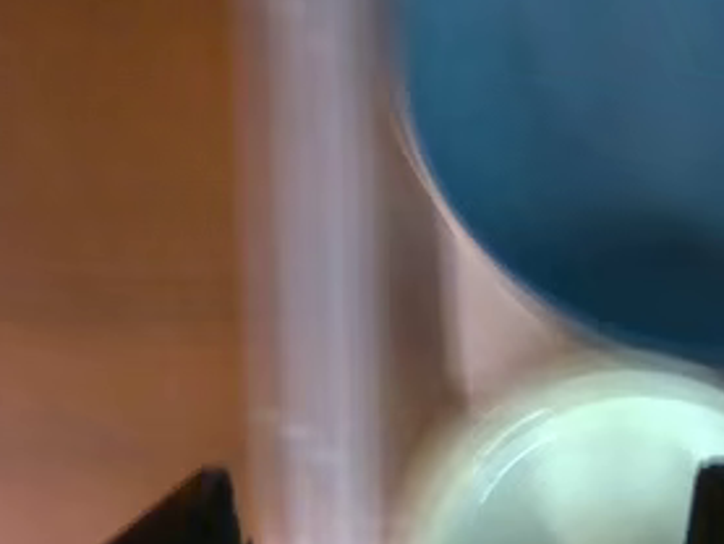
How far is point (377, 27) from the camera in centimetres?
29.7

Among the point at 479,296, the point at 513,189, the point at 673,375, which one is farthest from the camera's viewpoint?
the point at 479,296

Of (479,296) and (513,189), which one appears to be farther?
(479,296)

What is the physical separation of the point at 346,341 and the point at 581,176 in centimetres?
9.9

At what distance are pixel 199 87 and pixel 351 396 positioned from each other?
0.12m

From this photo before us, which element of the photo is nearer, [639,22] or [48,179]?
[639,22]

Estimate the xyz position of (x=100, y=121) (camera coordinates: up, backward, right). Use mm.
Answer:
(52, -303, -89)

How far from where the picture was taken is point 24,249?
0.31 meters

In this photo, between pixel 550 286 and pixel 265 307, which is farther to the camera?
pixel 265 307

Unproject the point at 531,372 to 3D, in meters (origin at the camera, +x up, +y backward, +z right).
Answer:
(-0.036, -0.299, 0.061)

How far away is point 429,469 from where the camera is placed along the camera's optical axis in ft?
0.99

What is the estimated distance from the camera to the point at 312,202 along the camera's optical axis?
0.30 meters

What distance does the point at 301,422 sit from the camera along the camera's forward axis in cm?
30.4

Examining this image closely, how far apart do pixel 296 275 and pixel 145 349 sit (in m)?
0.06

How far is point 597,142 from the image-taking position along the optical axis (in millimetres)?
276

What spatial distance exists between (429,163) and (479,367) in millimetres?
81

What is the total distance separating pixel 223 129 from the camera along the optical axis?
0.30 m

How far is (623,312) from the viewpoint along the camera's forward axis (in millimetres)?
240

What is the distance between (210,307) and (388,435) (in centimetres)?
7.6

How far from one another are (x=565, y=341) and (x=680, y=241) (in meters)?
0.06

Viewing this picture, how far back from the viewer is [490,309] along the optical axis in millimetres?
299

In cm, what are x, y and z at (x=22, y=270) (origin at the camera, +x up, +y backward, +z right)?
(0.1, -30.6, -11.4)

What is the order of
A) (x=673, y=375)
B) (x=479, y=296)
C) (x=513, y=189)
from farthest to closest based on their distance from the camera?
(x=479, y=296) > (x=513, y=189) > (x=673, y=375)
